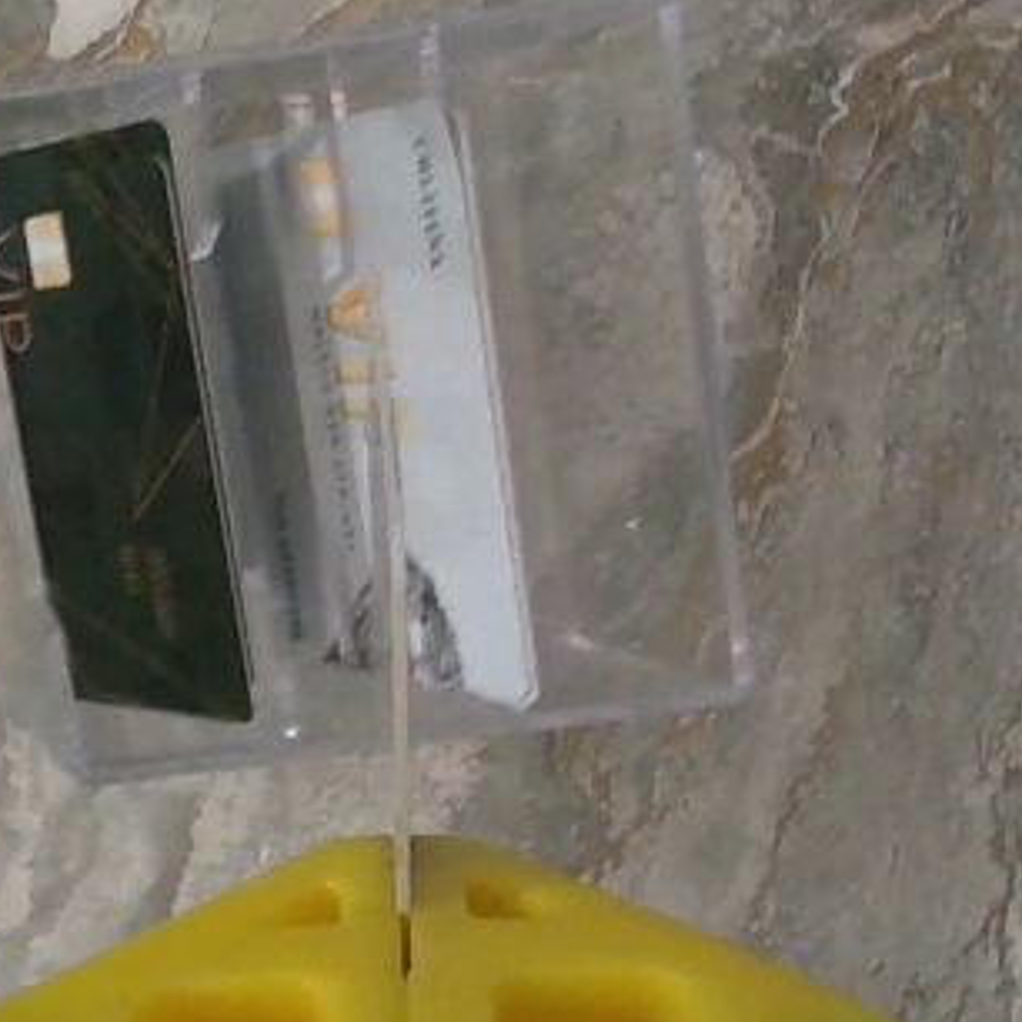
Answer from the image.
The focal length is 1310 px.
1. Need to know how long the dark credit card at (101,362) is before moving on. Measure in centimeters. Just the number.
9
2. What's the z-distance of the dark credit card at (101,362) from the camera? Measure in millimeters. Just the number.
200
